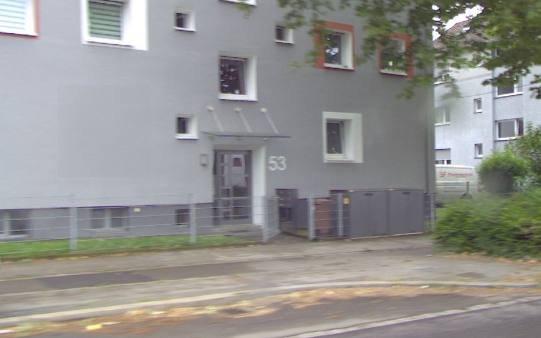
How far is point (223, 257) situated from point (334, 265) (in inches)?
102

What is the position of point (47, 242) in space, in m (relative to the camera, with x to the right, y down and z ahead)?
(-4.51, 1.44, 11.05)

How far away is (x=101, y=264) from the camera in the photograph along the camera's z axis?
376 inches

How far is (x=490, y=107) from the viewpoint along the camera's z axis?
105ft

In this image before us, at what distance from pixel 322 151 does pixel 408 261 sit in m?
8.39

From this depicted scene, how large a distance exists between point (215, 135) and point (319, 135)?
3594 mm

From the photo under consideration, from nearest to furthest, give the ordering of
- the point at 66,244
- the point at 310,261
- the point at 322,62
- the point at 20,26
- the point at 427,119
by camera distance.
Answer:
the point at 310,261
the point at 66,244
the point at 20,26
the point at 322,62
the point at 427,119

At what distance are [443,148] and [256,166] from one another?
2241 centimetres

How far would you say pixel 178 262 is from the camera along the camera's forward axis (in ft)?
31.3

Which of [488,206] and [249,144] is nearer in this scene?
[488,206]

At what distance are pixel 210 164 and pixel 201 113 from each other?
1.35 m

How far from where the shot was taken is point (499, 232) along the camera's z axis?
922cm

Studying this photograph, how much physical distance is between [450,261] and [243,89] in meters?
9.24

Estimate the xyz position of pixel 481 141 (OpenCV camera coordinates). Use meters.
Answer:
(12.53, -1.58, 32.39)

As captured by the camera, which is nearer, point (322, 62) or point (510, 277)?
point (510, 277)

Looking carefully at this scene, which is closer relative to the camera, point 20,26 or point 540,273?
point 540,273

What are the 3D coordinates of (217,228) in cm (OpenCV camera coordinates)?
(-135, 147, 1388)

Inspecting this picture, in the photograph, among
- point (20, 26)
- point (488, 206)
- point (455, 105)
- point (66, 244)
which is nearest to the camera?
point (488, 206)

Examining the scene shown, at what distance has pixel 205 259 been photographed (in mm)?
9967

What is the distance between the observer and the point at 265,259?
1001 centimetres

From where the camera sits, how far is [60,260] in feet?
32.7

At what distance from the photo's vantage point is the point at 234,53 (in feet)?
52.6

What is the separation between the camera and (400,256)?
31.8ft
